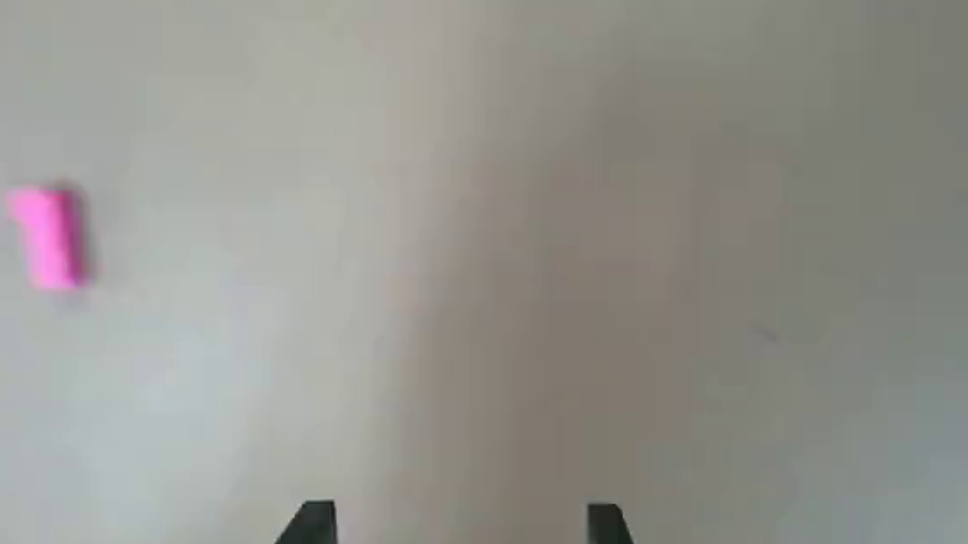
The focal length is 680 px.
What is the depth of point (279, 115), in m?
0.258
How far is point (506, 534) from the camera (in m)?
0.278
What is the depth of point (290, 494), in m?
0.277
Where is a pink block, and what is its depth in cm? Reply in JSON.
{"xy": [46, 213], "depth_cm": 25.8}
